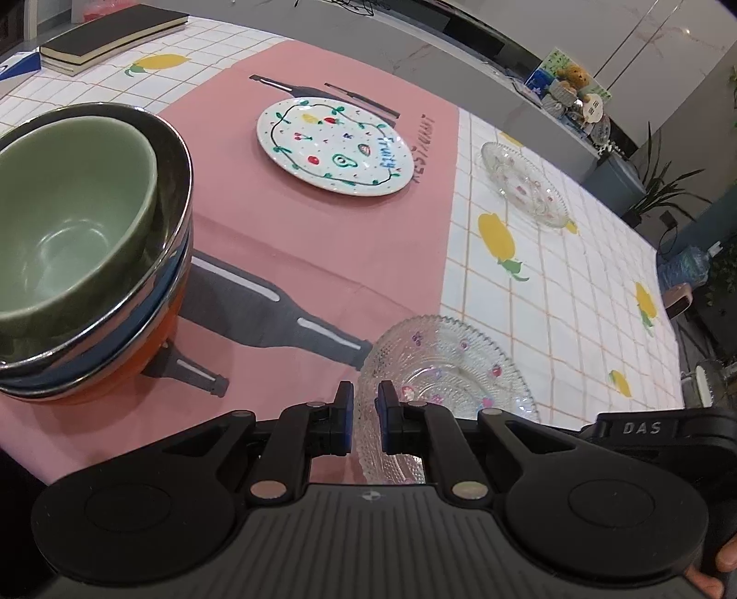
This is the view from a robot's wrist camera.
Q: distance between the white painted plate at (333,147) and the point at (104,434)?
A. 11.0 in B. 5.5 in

A

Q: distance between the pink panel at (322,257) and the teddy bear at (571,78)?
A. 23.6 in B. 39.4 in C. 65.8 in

C

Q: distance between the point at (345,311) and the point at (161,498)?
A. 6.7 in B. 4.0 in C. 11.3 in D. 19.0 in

A

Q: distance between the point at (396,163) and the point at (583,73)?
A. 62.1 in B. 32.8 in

A

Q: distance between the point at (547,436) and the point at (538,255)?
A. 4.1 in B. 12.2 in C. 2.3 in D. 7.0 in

B

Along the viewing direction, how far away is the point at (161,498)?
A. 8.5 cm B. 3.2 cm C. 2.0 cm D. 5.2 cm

D

